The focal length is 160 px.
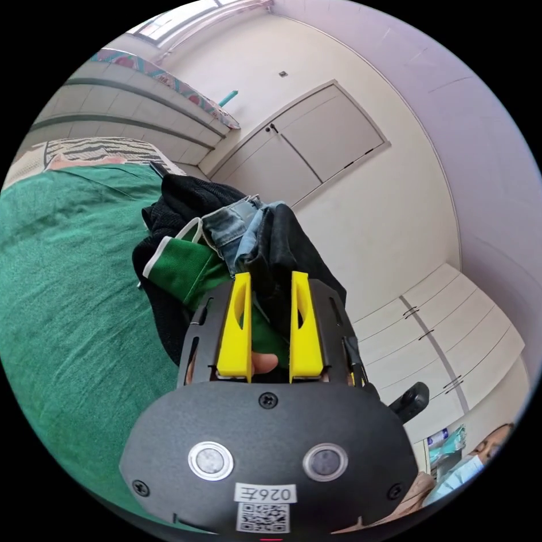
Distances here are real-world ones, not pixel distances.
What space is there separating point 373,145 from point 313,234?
1700 mm

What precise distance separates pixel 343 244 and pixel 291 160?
1443mm

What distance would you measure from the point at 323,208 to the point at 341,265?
910 mm

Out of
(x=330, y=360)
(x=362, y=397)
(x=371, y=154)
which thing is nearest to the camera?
(x=362, y=397)

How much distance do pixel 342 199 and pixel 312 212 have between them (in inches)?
18.78

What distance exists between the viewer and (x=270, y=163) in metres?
2.005

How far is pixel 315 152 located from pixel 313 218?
98.0 cm

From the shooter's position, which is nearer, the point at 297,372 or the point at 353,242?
the point at 297,372

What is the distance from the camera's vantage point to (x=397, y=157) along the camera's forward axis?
1.598 meters

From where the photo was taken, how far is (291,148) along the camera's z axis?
1885 mm

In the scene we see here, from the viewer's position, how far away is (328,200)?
2.080 meters

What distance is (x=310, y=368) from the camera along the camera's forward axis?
6.2cm

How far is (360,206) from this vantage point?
79.14 inches

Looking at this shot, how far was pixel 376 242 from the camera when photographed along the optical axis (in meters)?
2.146

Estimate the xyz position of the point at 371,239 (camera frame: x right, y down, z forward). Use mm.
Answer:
(1520, -483, 2147)

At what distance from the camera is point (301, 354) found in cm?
6.8

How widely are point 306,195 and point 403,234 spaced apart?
1670 millimetres

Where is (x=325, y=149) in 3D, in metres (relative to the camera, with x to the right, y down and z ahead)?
(0.751, -1.716, 1.825)

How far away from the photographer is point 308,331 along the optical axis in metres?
0.078

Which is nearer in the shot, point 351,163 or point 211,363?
point 211,363

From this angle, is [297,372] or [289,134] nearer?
[297,372]

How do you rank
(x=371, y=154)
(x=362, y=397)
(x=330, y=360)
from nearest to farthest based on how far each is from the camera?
(x=362, y=397)
(x=330, y=360)
(x=371, y=154)

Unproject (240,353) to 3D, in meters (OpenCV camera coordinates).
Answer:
(-0.014, 0.038, 0.068)
